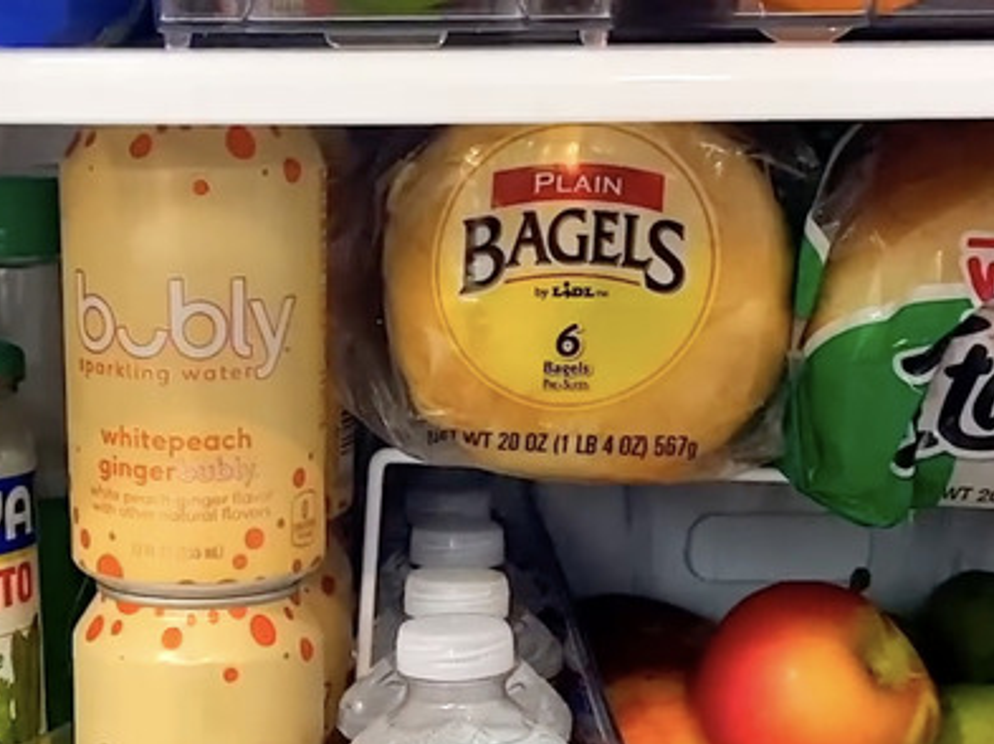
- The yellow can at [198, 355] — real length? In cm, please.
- The physical length of the yellow can at [198, 355] comes to roughly 11.6 cm.
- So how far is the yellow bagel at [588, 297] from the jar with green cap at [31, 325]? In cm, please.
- A string stretched from the yellow bagel at [588, 297] to the jar with green cap at [31, 325] would measure 20.7 cm.
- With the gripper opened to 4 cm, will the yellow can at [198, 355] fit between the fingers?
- no
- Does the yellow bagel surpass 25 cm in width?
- no
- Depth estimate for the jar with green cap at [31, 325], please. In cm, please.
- The jar with green cap at [31, 325] lies at roughly 90.1 cm from the camera.
